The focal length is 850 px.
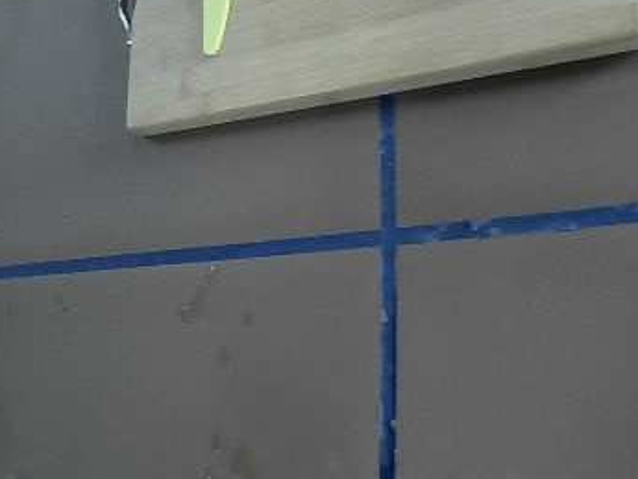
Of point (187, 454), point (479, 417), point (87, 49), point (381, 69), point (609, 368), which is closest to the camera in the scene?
point (609, 368)

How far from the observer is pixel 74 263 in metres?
0.607

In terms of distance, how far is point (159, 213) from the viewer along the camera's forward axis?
57.4 centimetres

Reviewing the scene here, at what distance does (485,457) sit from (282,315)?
148mm

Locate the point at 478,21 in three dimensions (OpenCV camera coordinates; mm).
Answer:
(83, -114, 462)

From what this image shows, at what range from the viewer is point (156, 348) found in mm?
555

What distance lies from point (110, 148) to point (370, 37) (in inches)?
8.55

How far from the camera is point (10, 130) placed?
26.33 inches

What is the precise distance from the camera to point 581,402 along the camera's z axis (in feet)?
1.361

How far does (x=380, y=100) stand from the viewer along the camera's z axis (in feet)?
1.650

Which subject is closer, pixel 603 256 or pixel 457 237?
pixel 603 256

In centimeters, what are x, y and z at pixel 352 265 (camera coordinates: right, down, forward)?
(1.9, 1.5, 49.2)

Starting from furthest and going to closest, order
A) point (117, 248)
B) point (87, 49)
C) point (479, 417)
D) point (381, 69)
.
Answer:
1. point (87, 49)
2. point (117, 248)
3. point (381, 69)
4. point (479, 417)

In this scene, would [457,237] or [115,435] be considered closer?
[457,237]

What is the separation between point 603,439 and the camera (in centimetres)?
40.7

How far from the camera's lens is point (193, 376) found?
1.759 feet

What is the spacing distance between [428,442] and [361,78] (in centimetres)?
20.6

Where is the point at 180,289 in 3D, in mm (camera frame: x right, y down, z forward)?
(-91, 33, 554)

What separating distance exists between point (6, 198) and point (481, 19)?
0.390 metres

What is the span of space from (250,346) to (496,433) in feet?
0.527

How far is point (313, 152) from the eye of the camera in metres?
0.520

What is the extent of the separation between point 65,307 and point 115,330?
53 mm

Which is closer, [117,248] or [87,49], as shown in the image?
[117,248]
